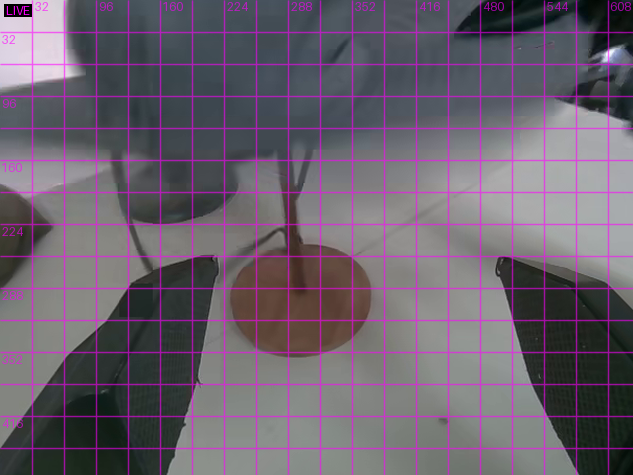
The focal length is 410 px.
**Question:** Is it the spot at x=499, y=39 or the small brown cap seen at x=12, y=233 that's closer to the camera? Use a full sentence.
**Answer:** The spot at x=499, y=39 and the small brown cap seen at x=12, y=233 differ in depth, and the closer of them is the spot at x=499, y=39.

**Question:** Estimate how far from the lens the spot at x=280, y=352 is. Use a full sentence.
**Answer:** By my estimate, the spot at x=280, y=352 is 35.2 cm from the camera.

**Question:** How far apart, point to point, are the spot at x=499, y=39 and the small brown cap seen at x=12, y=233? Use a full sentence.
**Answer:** Measured point to point, the spot at x=499, y=39 and the small brown cap seen at x=12, y=233 are 50.8 cm apart.

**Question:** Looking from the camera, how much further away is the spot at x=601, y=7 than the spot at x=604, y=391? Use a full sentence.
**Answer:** The depth gap between the spot at x=604, y=391 and the farther spot at x=601, y=7 is 14.4 cm.

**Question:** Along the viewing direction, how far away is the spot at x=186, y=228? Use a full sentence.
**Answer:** The spot at x=186, y=228 sits 49.1 cm from the camera.

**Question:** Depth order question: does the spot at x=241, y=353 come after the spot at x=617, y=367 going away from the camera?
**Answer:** yes

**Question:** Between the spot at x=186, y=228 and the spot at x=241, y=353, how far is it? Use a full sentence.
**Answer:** In the real scene, the spot at x=241, y=353 and the spot at x=186, y=228 are separated by 19.4 cm, point to point.

